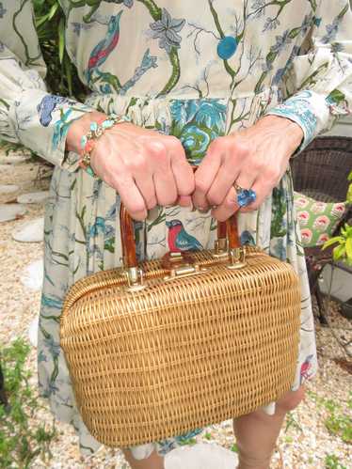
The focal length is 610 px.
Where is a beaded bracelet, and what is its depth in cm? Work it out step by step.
Pixel: (94, 136)
Endpoints: (79, 164), (113, 114)
Span in the image = sqrt((113 - 79)**2 + (164 - 114)**2) = 60 px
True span ~ 6.6 cm
Depth = focal length * true span / span in the image = 610 * 6.6 / 60 = 67.1 cm
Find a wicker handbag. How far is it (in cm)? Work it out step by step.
Pixel: (181, 339)
Endpoints: (72, 381), (299, 294)
Span in the image = sqrt((299 - 72)**2 + (381 - 294)**2) = 243 px
True span ~ 27.4 cm
Depth = focal length * true span / span in the image = 610 * 27.4 / 243 = 68.8 cm
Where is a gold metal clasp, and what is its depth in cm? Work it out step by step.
Pixel: (181, 265)
Endpoints: (162, 262), (205, 269)
Span in the image = sqrt((205 - 162)**2 + (269 - 262)**2) = 44 px
True span ~ 5.1 cm
Depth = focal length * true span / span in the image = 610 * 5.1 / 44 = 70.7 cm
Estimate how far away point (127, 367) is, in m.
0.66
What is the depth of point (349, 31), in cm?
79.9
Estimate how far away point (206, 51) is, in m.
0.70
